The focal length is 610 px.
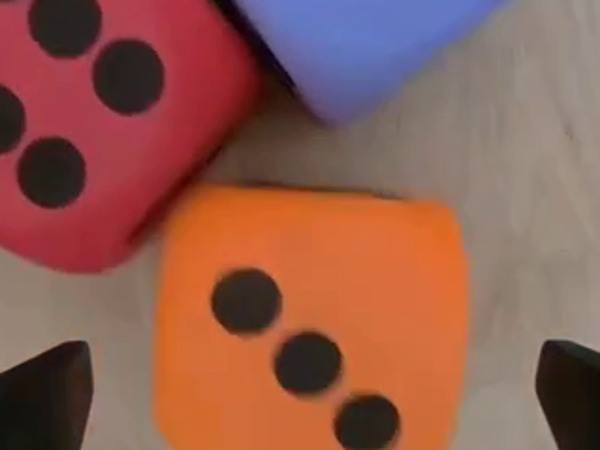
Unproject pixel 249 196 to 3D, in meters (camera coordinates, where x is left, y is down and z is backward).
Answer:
(0.013, -0.007, -0.152)

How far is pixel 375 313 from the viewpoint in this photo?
0.488 feet

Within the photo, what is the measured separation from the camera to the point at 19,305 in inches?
8.95

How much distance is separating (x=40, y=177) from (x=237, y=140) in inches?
3.62

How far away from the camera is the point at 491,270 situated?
0.757ft

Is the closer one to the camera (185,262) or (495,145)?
(185,262)

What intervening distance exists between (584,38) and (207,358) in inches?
6.74

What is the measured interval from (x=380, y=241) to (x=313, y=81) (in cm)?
4.3

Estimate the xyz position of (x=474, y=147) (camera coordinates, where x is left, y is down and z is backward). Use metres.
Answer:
(-0.062, -0.027, -0.225)

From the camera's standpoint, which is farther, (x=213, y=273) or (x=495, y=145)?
(x=495, y=145)

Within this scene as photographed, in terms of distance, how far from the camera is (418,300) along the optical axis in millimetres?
149

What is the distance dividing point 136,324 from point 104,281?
0.068ft

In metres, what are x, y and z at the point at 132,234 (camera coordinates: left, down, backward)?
(0.043, 0.003, -0.155)

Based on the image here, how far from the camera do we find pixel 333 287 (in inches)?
5.81

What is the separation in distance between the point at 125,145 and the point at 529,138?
0.488 feet

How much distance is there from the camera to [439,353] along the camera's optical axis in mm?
152

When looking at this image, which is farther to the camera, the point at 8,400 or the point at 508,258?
the point at 508,258

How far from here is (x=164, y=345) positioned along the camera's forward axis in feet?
0.494

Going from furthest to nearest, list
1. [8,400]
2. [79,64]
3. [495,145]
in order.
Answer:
[495,145] → [79,64] → [8,400]

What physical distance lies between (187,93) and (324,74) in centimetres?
3.3

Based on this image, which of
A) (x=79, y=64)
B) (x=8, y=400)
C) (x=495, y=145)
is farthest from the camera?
(x=495, y=145)

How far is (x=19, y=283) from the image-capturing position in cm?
22.6

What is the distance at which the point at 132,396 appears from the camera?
0.233m
